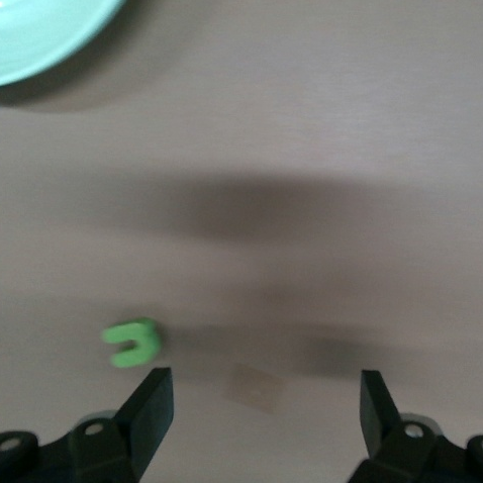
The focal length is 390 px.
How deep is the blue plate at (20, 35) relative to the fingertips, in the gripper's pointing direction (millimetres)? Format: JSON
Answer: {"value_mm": 34}
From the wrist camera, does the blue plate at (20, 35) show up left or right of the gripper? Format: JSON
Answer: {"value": "left"}
